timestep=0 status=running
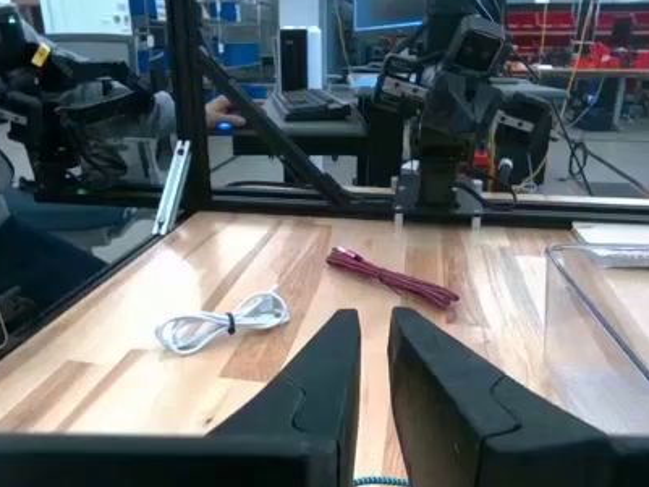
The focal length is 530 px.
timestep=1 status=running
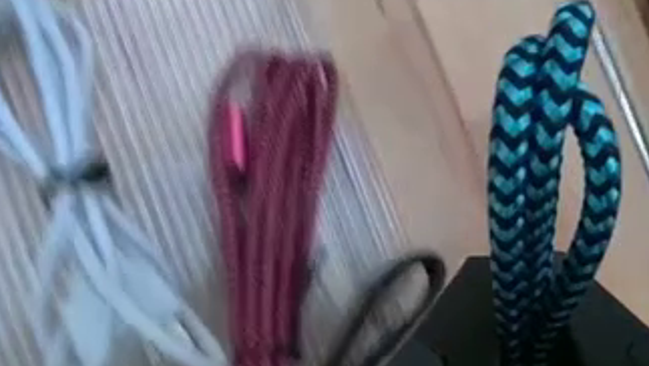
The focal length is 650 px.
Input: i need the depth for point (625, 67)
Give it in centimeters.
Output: 23 centimeters.
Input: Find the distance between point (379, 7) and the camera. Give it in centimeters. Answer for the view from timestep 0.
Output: 130 centimeters.
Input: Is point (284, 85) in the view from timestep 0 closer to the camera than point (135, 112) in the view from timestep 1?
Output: No.
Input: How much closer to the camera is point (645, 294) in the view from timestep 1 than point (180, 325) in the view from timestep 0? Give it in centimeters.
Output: 25 centimeters.
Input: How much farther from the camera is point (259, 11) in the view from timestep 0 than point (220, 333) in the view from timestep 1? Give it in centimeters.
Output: 505 centimeters.
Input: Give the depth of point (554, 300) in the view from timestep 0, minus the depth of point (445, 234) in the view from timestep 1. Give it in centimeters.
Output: 32 centimeters.
